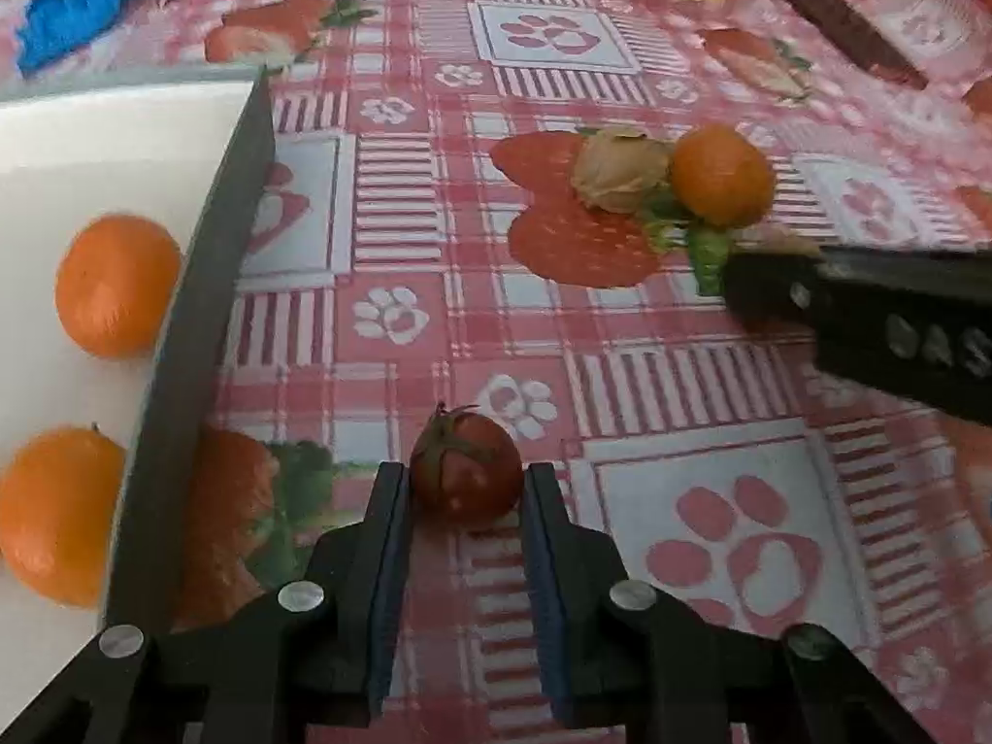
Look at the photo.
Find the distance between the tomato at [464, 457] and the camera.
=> About 10.8 centimeters from the camera.
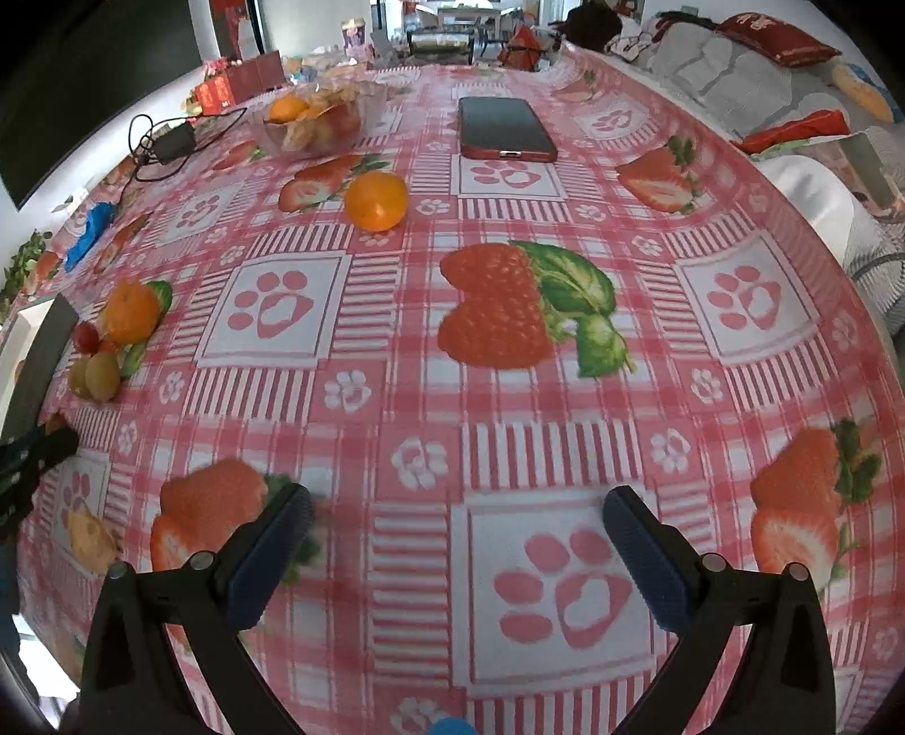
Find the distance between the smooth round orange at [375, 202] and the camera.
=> About 15.6 centimeters from the camera.
